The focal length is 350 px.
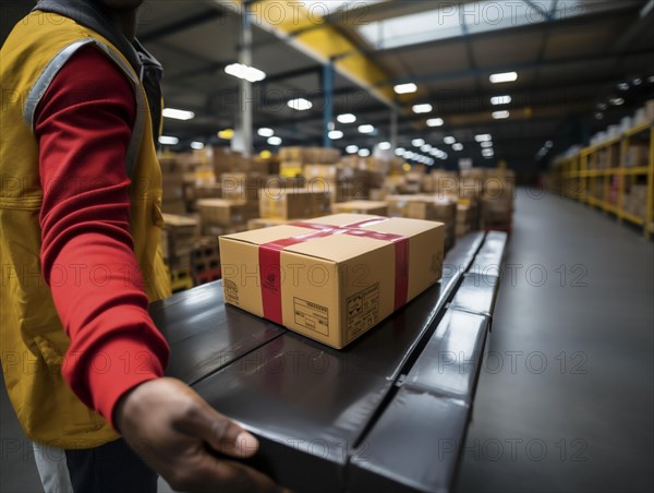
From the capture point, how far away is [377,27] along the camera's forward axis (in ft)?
29.0

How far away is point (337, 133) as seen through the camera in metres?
13.7

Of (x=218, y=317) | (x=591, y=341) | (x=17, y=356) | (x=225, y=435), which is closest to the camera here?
(x=225, y=435)

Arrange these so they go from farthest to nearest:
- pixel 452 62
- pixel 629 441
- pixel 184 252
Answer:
pixel 452 62
pixel 184 252
pixel 629 441

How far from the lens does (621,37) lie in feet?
27.3

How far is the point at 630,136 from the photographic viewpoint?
8.02m

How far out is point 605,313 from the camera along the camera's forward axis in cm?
327

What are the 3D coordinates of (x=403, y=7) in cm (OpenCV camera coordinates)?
(159, -494, 730)

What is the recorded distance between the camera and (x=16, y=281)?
0.71m

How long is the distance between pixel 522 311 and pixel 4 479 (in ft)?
12.5

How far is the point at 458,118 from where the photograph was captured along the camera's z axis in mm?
18297

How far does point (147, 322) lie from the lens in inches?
19.3

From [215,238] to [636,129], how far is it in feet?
26.6

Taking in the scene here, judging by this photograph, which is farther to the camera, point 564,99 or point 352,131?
point 352,131

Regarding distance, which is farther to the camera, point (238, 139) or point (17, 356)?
point (238, 139)

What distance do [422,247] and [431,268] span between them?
13cm

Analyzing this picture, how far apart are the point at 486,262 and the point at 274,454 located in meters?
1.68

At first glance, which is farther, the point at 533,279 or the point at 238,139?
the point at 238,139

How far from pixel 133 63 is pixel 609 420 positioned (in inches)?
102

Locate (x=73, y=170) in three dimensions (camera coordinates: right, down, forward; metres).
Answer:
(-0.39, -0.12, 0.54)

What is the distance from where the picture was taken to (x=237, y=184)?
17.2ft

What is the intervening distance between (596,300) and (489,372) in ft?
6.74

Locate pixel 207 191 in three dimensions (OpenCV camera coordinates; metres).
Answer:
(-1.95, -0.90, 5.78)
